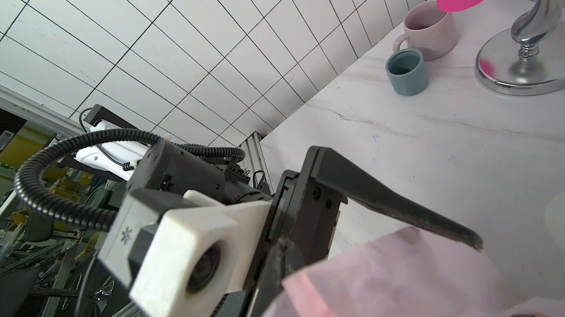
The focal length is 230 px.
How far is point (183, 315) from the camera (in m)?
0.079
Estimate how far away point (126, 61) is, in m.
0.542
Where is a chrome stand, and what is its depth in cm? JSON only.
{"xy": [521, 66], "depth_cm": 41.6}
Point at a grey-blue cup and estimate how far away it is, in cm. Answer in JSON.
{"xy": [404, 67], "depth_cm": 53.0}
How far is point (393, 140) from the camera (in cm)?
50.6
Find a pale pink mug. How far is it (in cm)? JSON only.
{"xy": [432, 34], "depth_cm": 50.0}
